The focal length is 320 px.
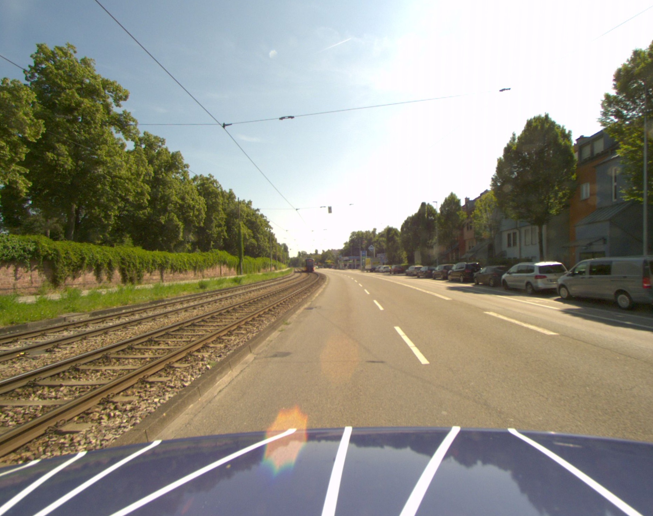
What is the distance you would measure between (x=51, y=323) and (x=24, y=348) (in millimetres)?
2107

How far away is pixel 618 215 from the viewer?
57.4 ft

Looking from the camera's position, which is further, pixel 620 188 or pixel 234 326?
pixel 620 188

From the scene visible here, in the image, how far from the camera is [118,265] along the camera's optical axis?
23423 millimetres

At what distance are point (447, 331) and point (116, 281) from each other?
23695 millimetres

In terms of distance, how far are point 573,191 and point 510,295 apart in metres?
10.4

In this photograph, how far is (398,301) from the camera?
1362 cm

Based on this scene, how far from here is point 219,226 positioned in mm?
58800

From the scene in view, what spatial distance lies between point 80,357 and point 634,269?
52.6ft

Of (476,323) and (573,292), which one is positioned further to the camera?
(573,292)

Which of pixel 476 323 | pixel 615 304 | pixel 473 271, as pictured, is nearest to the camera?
pixel 476 323

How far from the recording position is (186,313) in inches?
470

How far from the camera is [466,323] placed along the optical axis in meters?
8.15

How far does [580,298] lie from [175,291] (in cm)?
1952

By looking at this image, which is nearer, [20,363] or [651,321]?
[20,363]

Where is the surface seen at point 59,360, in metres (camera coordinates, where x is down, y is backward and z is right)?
(1.94, -6.30, -4.97)

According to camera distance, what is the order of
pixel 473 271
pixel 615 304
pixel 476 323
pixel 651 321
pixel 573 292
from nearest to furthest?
1. pixel 476 323
2. pixel 651 321
3. pixel 615 304
4. pixel 573 292
5. pixel 473 271

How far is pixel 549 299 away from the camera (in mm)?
14817

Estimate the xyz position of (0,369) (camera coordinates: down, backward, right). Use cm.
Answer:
(188, -568, -541)

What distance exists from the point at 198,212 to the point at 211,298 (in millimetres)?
21433

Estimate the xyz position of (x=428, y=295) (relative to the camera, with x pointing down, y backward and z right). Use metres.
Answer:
(1.86, -15.52, 5.17)

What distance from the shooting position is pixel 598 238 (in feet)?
61.1

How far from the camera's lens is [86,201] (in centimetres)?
2471
